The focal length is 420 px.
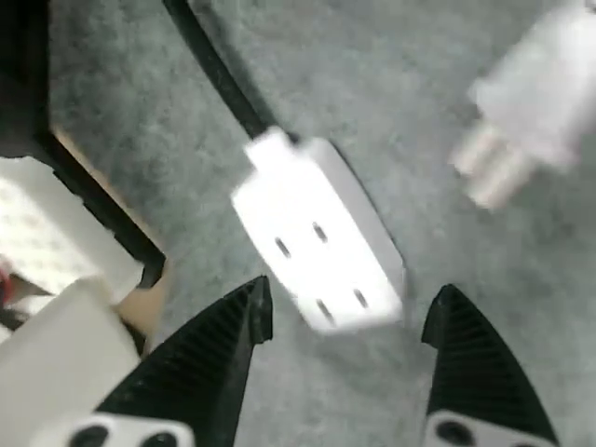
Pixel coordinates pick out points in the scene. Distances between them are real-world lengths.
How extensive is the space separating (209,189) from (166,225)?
2.6cm

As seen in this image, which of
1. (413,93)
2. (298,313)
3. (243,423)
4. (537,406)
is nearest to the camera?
(537,406)

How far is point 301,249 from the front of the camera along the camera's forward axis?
12.3 cm

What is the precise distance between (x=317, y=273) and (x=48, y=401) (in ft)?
0.280

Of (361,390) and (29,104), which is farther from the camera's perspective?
(361,390)

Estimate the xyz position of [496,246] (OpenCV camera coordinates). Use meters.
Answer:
(0.051, 0.006, 0.114)

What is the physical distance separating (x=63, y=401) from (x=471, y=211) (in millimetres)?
128

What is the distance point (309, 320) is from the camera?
0.452 ft

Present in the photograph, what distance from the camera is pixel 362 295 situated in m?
0.123

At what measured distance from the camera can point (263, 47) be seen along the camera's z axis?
0.106 metres

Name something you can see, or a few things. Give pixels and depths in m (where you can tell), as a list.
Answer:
- white socket block (318, 248): 0.120 m
- loose plug (527, 102)

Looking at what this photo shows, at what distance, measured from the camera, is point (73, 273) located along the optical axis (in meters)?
0.144

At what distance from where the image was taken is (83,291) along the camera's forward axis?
0.449ft

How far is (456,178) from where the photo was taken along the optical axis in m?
0.108

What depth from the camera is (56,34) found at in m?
0.123

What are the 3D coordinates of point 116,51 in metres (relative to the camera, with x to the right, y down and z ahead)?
(-0.054, -0.049, 0.119)

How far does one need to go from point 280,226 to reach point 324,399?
8.7 cm
